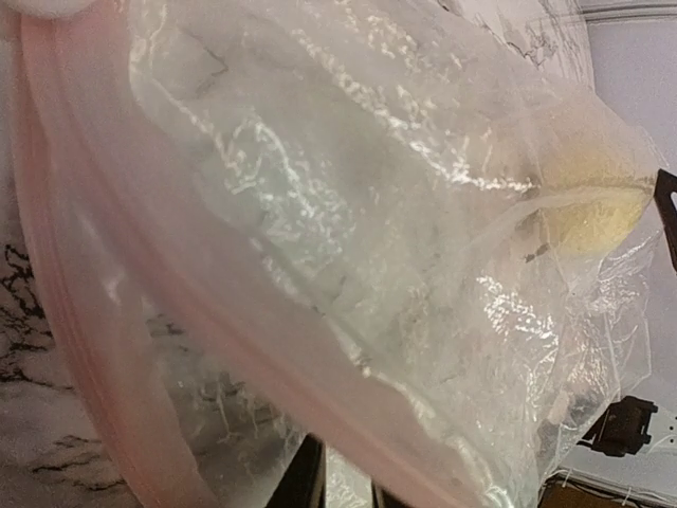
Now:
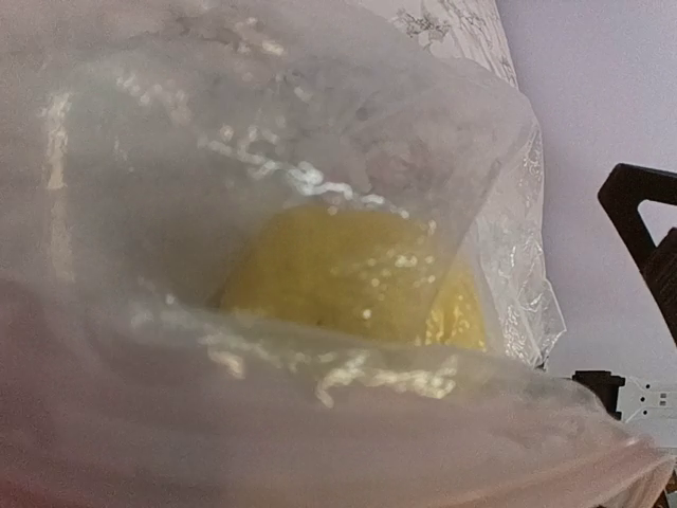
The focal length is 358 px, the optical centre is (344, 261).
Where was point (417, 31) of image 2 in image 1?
[536, 46]
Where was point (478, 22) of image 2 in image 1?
[575, 48]
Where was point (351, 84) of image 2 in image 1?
[497, 79]
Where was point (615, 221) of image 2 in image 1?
moved
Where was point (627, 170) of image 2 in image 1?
moved
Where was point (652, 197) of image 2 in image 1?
moved
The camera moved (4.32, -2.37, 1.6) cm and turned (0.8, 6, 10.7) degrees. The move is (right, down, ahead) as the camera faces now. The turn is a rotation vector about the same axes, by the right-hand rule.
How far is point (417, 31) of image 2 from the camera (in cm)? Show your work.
Match in image 1: (536, 46)
Lens distortion: too large to triangulate
Depth by eye ≈ 22.8 cm
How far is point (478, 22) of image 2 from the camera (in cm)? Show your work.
Match in image 1: (575, 48)
Lens distortion: too large to triangulate
Depth by eye ≈ 39.0 cm
